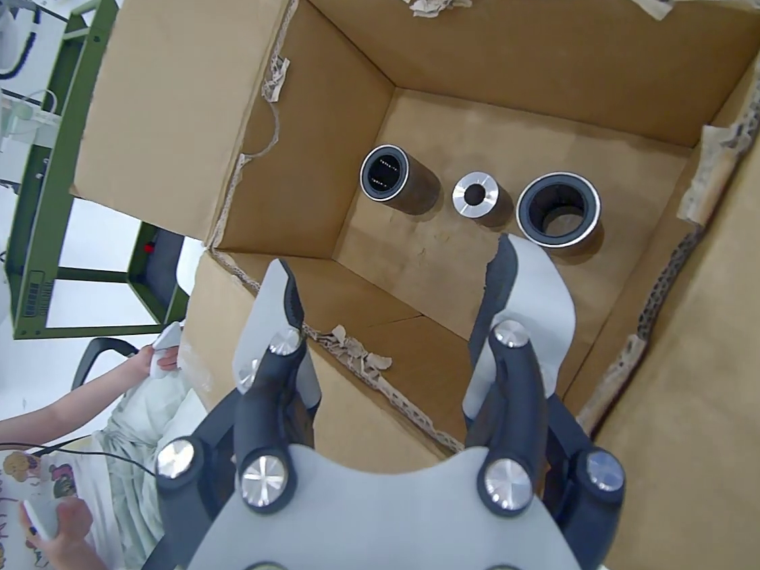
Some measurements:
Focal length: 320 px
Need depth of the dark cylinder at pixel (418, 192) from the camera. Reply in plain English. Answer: It's about 29.1 cm away.
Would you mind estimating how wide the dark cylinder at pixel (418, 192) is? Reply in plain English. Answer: 4.6 cm wide.
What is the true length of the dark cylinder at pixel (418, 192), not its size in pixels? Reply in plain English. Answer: close to 8.0 cm
